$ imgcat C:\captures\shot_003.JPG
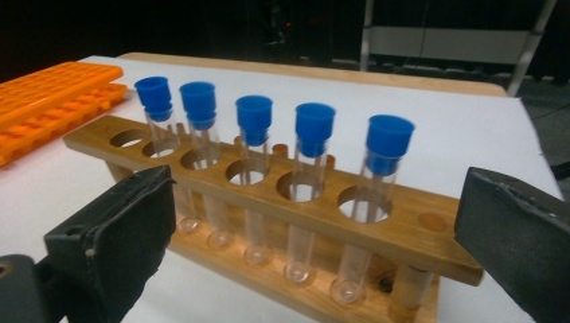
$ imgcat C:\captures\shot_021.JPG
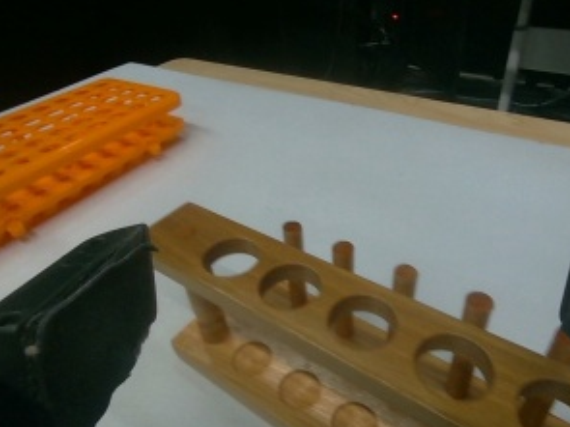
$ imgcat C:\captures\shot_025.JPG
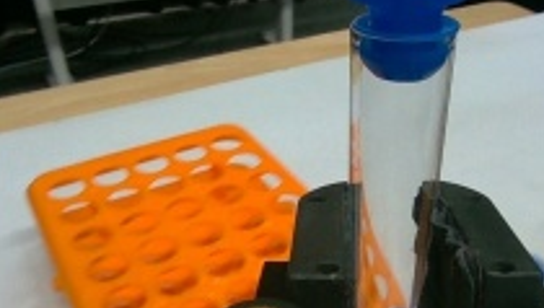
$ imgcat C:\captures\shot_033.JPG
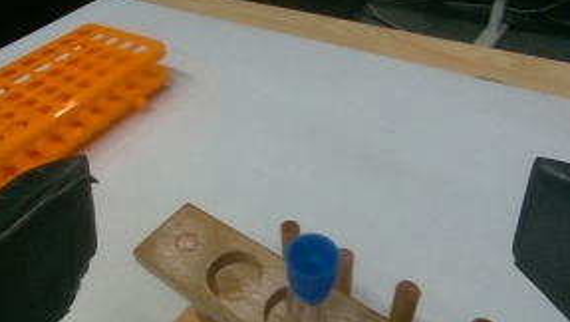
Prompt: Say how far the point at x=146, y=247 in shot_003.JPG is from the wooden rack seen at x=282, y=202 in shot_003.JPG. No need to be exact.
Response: 7 cm

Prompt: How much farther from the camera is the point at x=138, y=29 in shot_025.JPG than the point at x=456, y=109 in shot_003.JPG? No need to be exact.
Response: 191 cm

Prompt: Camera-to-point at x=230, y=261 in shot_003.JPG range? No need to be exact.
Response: 19 cm

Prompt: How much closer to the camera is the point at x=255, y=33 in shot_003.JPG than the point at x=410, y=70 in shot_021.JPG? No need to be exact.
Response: 57 cm

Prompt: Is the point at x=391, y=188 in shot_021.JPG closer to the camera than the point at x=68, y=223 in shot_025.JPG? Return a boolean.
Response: False

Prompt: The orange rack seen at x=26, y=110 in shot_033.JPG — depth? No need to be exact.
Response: 34 cm

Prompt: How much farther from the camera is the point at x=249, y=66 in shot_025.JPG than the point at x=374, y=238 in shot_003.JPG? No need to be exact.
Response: 47 cm

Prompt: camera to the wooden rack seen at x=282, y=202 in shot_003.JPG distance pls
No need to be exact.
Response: 13 cm

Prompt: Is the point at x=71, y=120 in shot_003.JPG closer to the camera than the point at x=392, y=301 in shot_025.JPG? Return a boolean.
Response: False

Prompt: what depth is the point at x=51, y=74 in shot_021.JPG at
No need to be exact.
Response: 117 cm

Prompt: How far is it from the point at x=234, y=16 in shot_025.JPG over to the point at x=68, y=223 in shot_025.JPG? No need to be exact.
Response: 220 cm

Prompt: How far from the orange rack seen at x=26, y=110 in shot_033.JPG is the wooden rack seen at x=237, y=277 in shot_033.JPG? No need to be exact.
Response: 27 cm

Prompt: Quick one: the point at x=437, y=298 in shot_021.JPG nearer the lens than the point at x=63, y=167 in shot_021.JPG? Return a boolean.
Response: True

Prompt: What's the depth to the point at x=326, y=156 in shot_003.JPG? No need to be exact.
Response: 13 cm

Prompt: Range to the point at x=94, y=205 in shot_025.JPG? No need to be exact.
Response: 29 cm

